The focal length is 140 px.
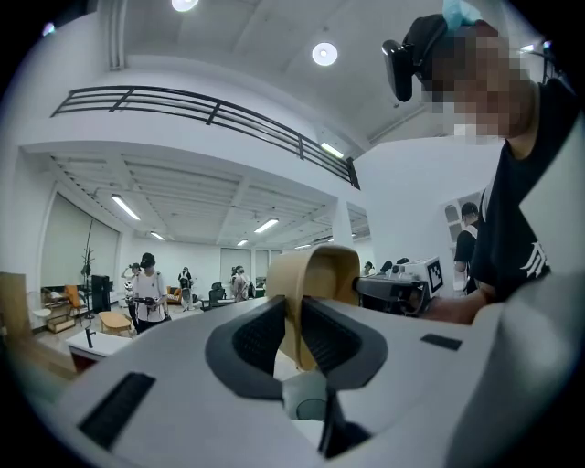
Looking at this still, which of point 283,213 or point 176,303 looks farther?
point 176,303

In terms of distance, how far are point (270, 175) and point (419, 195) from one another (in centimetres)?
238.7

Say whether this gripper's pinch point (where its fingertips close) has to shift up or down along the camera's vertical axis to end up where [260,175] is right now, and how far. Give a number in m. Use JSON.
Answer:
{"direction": "up", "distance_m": 0.748}

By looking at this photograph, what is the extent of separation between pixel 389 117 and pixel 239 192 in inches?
211.09

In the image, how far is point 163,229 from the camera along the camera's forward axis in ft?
12.60

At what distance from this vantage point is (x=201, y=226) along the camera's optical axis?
3.81 metres

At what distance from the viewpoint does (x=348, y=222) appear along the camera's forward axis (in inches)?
88.79

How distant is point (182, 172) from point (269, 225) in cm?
205.4

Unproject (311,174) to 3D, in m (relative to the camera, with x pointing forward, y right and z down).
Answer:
(1.968, 0.292, -0.872)

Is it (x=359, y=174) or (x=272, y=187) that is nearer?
(x=272, y=187)

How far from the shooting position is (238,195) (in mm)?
2126

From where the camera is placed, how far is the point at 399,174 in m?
2.08

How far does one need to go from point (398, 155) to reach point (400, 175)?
16.79 inches

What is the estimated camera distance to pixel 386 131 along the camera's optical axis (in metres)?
3.76

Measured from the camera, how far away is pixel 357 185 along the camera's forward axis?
296.5 centimetres

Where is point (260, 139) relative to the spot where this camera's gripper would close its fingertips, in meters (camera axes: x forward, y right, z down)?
(1.720, -0.470, -1.455)

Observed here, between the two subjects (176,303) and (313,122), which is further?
(176,303)

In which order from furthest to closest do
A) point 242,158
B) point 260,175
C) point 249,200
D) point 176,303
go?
point 176,303, point 249,200, point 260,175, point 242,158

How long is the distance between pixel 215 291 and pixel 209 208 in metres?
2.04

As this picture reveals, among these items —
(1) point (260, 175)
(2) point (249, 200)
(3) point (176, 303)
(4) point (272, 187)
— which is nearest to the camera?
(1) point (260, 175)

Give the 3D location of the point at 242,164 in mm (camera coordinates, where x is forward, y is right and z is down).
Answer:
(1378, -536, -748)

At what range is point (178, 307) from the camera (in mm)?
3779

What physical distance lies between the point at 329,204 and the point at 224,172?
5.978 ft

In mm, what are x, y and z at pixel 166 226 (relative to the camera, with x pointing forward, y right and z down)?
(3600, -4060, -197)

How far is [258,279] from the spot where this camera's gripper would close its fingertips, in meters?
6.22

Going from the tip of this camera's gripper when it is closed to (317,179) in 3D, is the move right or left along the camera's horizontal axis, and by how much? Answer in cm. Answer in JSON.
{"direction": "right", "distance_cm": 39.0}

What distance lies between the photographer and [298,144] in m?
2.30
